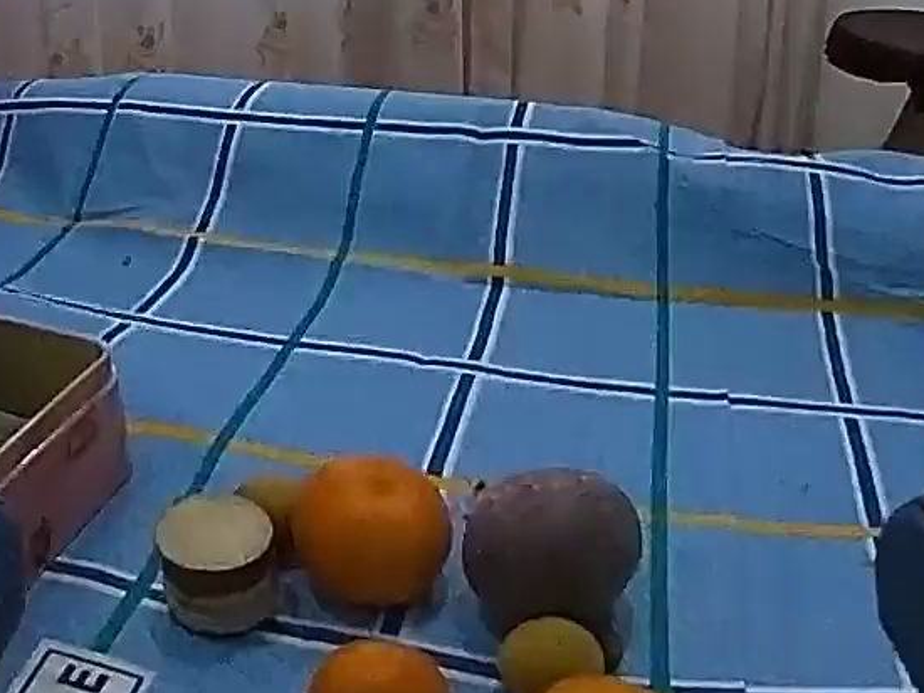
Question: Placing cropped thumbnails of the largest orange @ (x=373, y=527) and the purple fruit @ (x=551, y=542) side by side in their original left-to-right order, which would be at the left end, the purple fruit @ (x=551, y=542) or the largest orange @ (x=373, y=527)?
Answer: The largest orange

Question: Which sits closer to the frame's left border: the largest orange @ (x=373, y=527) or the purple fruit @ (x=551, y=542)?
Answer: The largest orange

